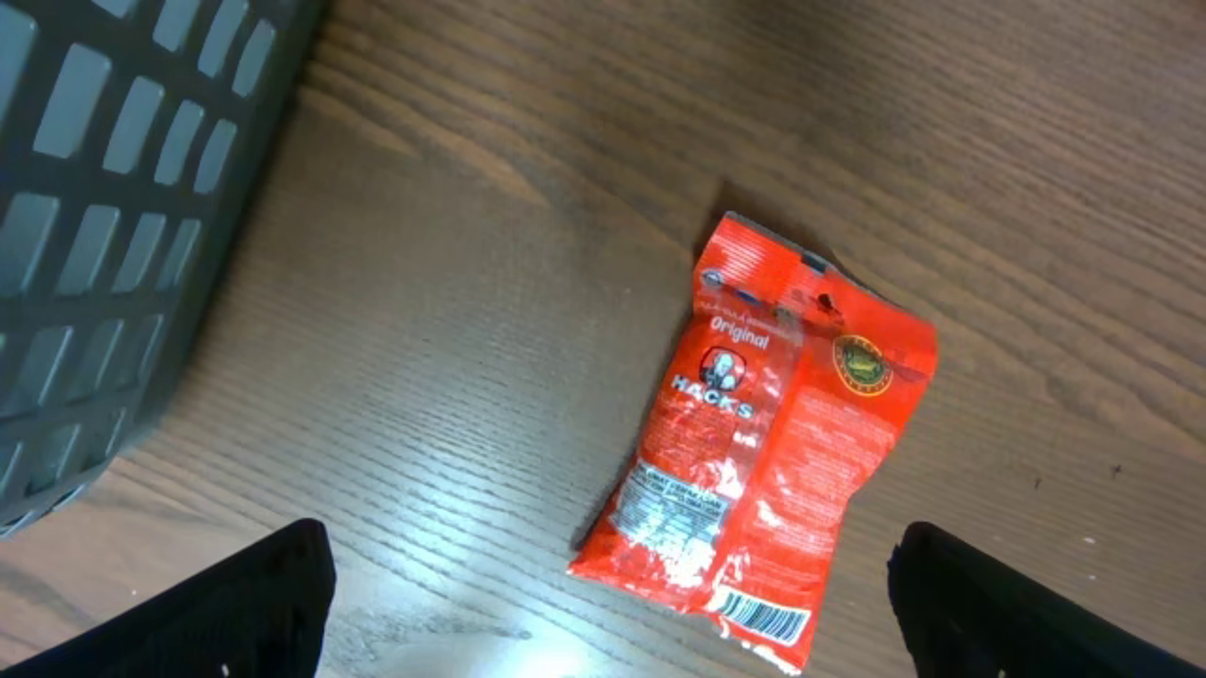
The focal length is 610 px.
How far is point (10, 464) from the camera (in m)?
0.172
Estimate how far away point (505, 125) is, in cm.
26.5
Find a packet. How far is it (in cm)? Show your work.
Position in the image: (798, 377)
Opposite edges: (685, 612), (837, 269)
Apparent span = sqrt((837 - 685)**2 + (612 - 269)**2) = 375 px
Physical span ~ 15.7 cm
Distance from the camera = focal length * physical span / apparent span = 610 * 15.7 / 375 = 25.5 cm
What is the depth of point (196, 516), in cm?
27.0
